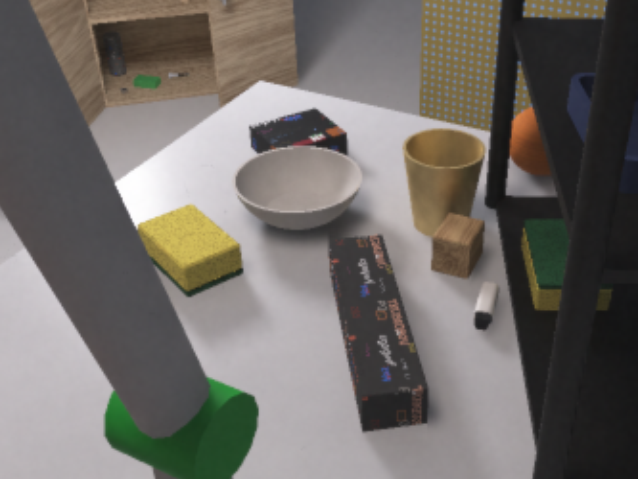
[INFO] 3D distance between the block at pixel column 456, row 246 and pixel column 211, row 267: 215 mm
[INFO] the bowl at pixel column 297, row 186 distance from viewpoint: 899 mm
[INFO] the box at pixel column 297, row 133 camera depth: 951 mm
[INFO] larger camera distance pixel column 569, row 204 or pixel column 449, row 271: pixel column 449, row 271
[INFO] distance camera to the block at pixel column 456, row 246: 756 mm
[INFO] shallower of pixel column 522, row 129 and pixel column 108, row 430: pixel column 108, row 430
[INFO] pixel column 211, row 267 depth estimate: 768 mm
